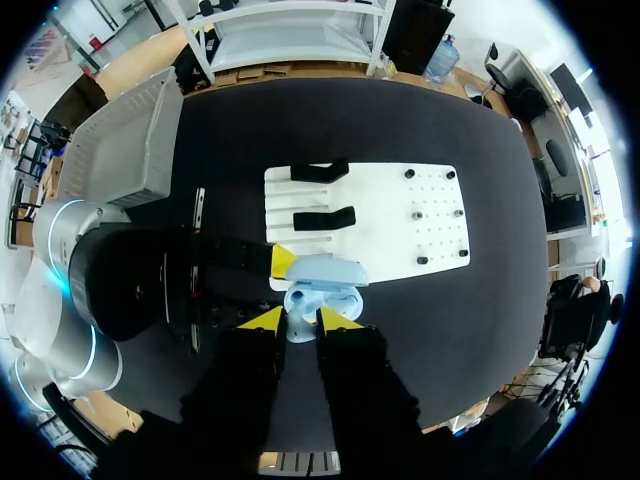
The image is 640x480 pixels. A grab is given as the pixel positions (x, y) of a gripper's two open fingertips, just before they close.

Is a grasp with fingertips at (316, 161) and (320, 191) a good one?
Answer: Yes

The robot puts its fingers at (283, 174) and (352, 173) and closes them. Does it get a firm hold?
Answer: Yes

